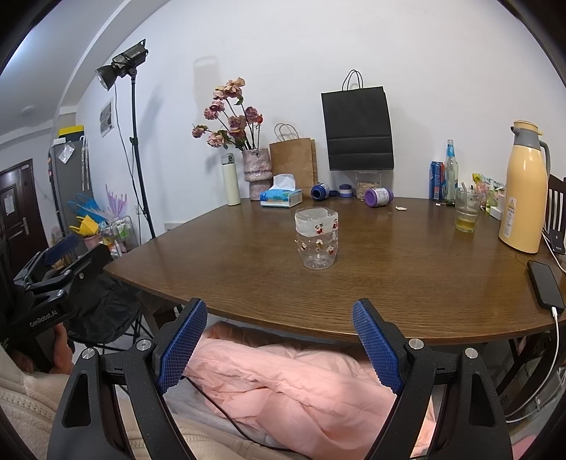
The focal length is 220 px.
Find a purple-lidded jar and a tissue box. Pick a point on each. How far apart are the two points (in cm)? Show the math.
Purple-lidded jar: at (376, 197), depth ≈ 67.1 cm
Tissue box: at (276, 198), depth ≈ 80.9 cm
Offset in the image plane ≈ 33.8 cm
Depth offset = 80.9 - 67.1 = 13.8 cm
Total distance = √(offset in the image plane² + depth offset²) = √(33.8² + 13.8²) = 36.5 cm
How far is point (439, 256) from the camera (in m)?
0.339
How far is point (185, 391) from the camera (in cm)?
29.0
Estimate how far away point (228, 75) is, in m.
0.899
